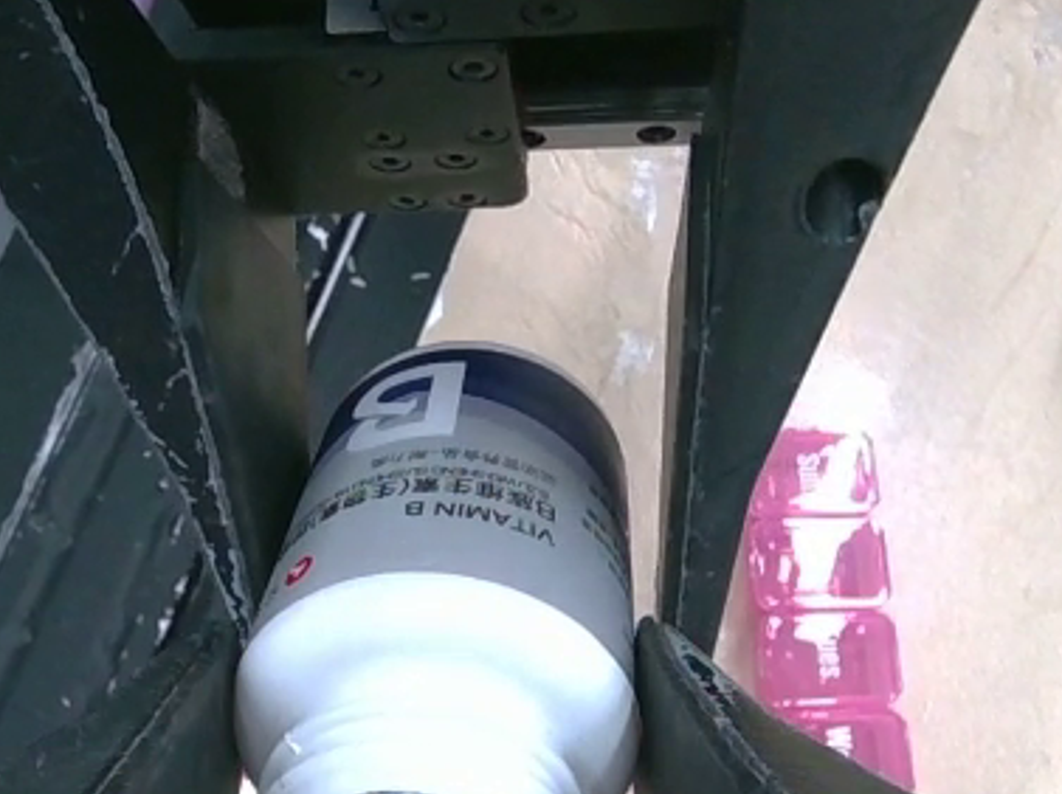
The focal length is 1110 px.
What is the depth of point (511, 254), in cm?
38.6
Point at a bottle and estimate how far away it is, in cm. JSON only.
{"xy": [438, 730], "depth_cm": 11.5}
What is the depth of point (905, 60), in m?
0.10
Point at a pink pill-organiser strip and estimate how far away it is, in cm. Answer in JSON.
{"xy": [818, 570], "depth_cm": 32.9}
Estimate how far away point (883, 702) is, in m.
0.32
